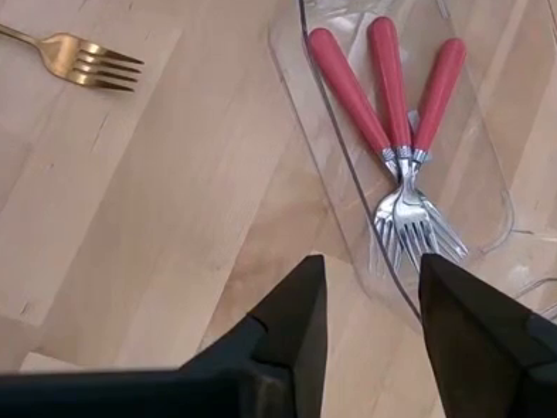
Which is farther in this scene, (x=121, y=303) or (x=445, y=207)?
(x=445, y=207)

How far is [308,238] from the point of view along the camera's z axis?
1.077ft

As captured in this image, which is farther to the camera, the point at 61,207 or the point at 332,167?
the point at 332,167

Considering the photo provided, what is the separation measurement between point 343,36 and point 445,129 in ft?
0.35

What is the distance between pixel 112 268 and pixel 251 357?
0.850ft

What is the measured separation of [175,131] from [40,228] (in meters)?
0.10

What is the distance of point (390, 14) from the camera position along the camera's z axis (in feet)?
1.12

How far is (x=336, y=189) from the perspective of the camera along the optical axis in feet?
1.09

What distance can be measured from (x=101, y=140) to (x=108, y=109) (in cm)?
2.0

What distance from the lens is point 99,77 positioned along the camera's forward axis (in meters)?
0.29

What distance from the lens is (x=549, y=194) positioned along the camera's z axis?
14.76 inches

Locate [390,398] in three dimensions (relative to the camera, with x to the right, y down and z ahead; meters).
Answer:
(0.086, 0.144, 0.343)

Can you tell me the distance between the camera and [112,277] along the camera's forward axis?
0.985 ft

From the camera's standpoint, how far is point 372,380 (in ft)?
1.11

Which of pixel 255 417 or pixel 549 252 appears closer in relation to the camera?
pixel 255 417

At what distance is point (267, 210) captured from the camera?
322 mm

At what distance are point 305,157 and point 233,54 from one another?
0.09m

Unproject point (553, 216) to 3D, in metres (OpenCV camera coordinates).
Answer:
(0.239, 0.006, 0.376)

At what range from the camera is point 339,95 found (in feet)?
1.07

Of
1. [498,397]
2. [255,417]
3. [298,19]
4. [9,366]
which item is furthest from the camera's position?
[298,19]

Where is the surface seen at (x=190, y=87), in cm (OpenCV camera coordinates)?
(-5.7, -8.0, 31.0)

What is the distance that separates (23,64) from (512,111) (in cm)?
35.6

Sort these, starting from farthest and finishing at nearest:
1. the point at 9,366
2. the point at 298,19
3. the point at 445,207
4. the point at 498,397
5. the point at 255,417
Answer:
1. the point at 445,207
2. the point at 298,19
3. the point at 9,366
4. the point at 498,397
5. the point at 255,417
